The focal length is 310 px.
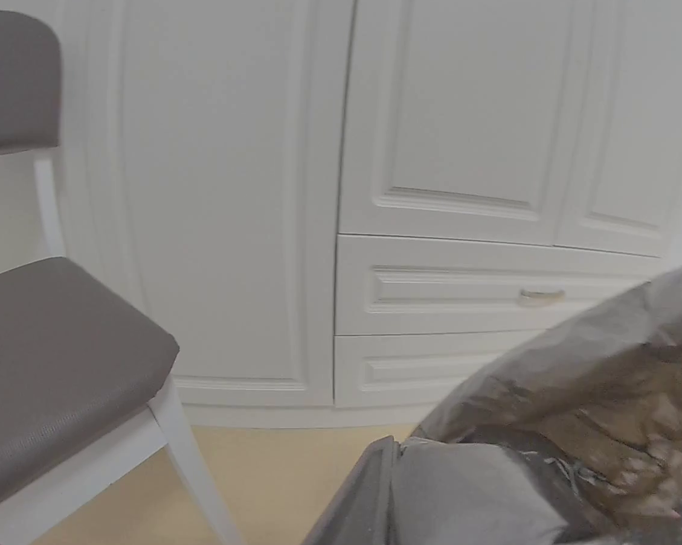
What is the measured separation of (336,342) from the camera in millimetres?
558

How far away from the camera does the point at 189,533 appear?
1.380 ft

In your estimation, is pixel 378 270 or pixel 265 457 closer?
pixel 378 270

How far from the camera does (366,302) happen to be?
0.528 metres

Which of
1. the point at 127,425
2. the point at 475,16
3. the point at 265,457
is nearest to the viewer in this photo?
the point at 127,425

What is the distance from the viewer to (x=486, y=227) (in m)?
0.483

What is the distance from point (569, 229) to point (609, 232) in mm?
116

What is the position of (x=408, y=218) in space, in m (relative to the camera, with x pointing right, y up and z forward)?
(0.103, 0.084, 0.475)

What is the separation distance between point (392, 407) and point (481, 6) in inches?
29.81

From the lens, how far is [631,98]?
0.385m

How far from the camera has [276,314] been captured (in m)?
0.531

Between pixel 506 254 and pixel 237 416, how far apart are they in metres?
0.635

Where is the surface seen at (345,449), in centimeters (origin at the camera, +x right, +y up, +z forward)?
(-0.1, -37.4, 60.8)

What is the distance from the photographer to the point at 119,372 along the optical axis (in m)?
0.192

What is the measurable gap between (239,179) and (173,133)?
12.0 centimetres

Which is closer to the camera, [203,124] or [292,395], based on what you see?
[203,124]

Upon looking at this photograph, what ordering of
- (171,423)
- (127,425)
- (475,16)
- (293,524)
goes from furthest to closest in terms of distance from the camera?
1. (293,524)
2. (475,16)
3. (171,423)
4. (127,425)

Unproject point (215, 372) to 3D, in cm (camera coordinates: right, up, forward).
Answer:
(-24.5, -18.8, 57.8)

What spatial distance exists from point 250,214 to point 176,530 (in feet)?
1.813

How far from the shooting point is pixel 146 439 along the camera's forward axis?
8.67 inches

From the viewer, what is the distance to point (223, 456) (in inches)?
22.96

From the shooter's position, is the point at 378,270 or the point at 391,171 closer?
the point at 391,171

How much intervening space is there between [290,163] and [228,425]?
1.841 ft
